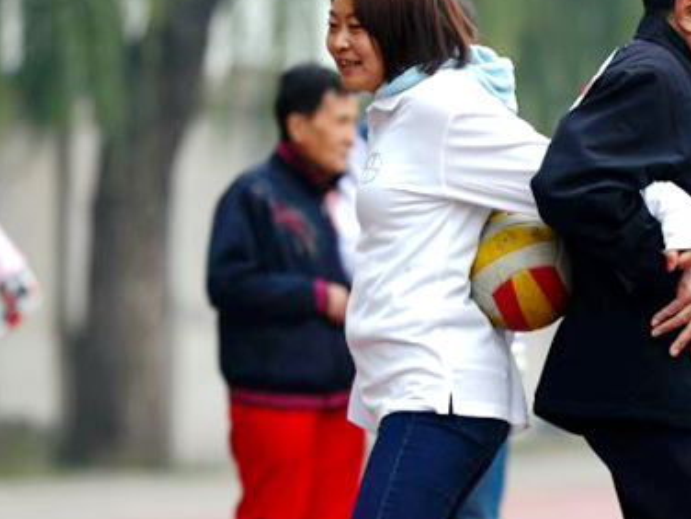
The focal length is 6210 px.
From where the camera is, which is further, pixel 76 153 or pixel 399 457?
pixel 76 153

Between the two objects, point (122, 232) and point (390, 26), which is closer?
point (390, 26)

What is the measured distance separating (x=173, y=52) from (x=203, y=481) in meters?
3.22

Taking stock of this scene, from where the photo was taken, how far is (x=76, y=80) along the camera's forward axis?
43623 mm

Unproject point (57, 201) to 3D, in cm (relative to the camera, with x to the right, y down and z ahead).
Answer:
(-247, -50, 5341)

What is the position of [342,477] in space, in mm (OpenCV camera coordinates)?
(-9, 679, 19358)

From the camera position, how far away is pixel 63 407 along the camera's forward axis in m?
53.3

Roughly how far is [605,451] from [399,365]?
0.47 metres

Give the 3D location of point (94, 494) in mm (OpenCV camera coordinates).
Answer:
(-1748, 1633, 43290)

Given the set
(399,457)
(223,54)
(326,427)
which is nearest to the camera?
(399,457)

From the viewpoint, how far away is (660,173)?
12.8 meters

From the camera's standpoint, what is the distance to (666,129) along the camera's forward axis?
12.8 m

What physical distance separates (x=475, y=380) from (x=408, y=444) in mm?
214

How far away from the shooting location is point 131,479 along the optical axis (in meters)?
46.8

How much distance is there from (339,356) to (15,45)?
2490cm

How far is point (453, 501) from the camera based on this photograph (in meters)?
13.0

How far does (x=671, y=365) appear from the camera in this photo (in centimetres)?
1275

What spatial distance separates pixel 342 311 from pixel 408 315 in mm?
5953

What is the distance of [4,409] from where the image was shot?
2129 inches

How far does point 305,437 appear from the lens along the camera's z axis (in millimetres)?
19066

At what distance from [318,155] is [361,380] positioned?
5.89 meters

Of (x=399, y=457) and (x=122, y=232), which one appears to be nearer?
(x=399, y=457)

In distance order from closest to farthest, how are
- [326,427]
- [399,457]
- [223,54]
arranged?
[399,457], [326,427], [223,54]
